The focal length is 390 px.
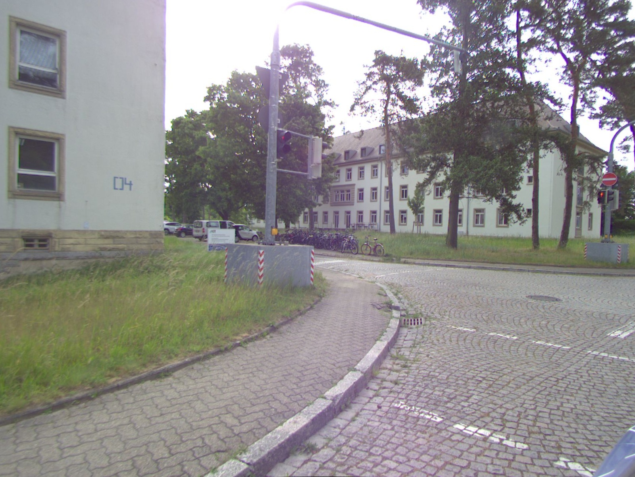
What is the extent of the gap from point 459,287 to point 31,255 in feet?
45.4

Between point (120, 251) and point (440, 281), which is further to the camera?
point (120, 251)

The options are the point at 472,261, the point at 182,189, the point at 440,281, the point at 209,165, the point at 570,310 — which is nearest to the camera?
the point at 570,310

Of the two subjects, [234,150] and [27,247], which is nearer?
[27,247]

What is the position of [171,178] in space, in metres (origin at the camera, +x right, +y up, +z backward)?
(-19.28, 7.65, -52.37)

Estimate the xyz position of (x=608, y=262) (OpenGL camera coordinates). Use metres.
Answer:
(12.94, -1.05, -17.28)

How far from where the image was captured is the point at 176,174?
52166mm

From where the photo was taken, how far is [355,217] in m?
64.6

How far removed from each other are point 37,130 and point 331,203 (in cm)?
5697

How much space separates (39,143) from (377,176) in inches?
1947

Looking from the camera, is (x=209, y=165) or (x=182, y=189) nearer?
(x=209, y=165)

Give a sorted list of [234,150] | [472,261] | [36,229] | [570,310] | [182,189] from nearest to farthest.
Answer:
[570,310]
[36,229]
[472,261]
[234,150]
[182,189]

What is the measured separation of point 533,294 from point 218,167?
2237cm

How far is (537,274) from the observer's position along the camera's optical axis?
44.8ft

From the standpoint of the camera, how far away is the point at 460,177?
1805 centimetres

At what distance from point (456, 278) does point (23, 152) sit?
55.3 feet

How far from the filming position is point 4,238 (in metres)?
13.1

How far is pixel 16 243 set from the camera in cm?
1325

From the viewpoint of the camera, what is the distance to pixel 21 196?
522 inches

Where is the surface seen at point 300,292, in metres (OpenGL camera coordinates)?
(-0.33, -1.02, -7.75)

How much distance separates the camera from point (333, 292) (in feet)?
29.0

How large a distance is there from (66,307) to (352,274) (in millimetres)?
8862

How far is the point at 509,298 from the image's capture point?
8.85m
